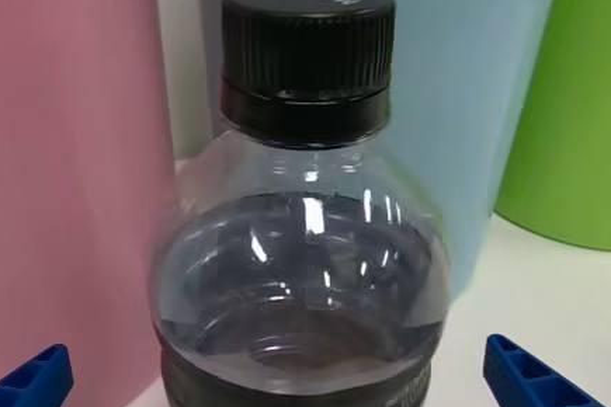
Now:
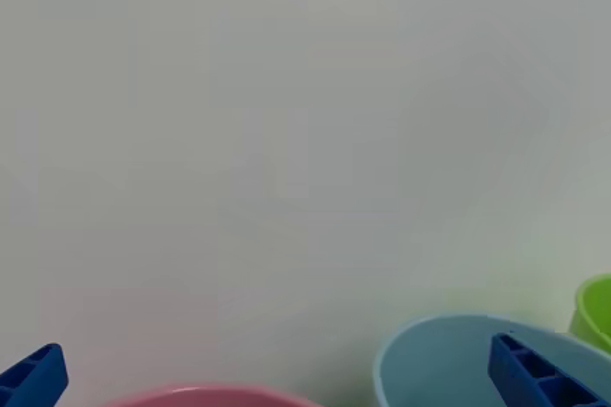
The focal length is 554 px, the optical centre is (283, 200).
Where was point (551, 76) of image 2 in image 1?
out of view
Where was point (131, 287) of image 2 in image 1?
out of view
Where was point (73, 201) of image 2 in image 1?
out of view
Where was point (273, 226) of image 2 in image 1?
out of view
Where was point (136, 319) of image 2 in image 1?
out of view
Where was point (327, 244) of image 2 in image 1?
out of view
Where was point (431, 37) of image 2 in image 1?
out of view
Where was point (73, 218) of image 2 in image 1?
out of view
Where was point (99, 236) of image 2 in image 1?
out of view
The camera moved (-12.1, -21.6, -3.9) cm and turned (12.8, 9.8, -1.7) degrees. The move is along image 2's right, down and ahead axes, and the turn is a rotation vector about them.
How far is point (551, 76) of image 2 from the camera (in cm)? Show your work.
Match in image 1: out of view, so can't triangulate
Depth ~ 35.2 cm
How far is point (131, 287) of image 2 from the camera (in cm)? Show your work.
Match in image 1: out of view, so can't triangulate
Depth ~ 28.0 cm
